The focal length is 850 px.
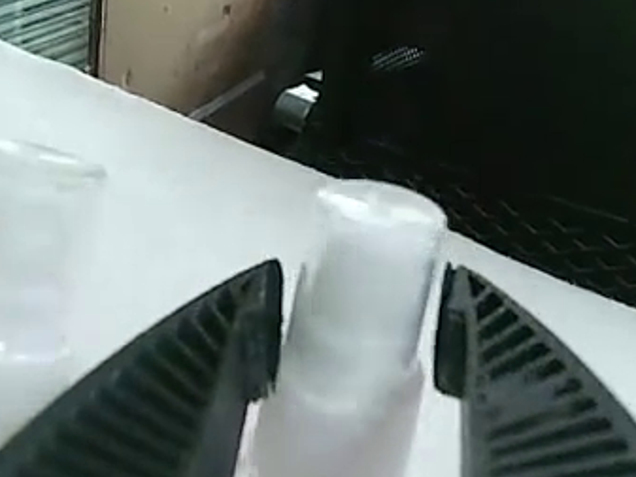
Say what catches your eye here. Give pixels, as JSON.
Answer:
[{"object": "clear round plastic bottle", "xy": [329, 464]}]

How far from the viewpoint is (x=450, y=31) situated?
0.503 metres

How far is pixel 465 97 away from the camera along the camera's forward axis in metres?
0.521

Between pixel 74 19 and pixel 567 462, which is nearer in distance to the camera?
pixel 567 462

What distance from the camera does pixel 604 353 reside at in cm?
33.6

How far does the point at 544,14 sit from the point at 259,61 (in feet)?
3.498

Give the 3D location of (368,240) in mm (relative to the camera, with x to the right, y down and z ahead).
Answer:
(8, 0, 132)

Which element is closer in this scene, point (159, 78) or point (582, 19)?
point (582, 19)

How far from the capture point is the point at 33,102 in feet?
1.353

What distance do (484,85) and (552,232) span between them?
0.098 m

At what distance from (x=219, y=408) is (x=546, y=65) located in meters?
0.425

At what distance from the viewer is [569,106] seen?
49.9cm

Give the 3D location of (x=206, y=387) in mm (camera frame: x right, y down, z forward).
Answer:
(-14, 18, 108)

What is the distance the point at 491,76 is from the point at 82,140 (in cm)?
24.7

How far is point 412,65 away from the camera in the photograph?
1.720 feet

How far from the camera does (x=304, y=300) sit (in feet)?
0.454

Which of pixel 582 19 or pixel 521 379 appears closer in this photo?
pixel 521 379

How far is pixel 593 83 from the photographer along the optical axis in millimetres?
485
